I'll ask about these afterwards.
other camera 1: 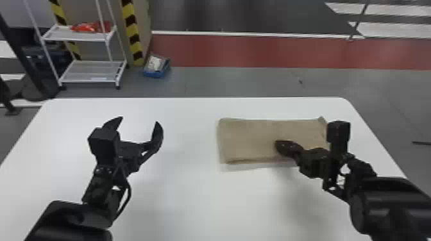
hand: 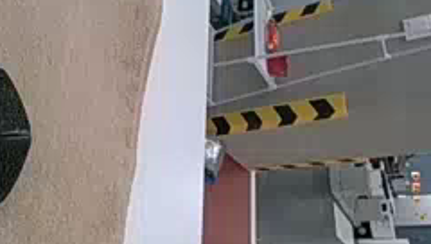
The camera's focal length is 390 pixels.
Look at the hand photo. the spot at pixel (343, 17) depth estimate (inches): 88.3
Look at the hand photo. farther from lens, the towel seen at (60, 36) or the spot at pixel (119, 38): spot at pixel (119, 38)
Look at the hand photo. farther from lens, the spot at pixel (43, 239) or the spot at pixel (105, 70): spot at pixel (105, 70)
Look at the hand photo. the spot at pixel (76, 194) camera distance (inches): 9.6
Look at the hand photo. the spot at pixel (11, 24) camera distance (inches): 8.6
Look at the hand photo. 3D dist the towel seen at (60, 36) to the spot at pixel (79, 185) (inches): 4.0
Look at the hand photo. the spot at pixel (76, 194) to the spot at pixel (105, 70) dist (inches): 3.9
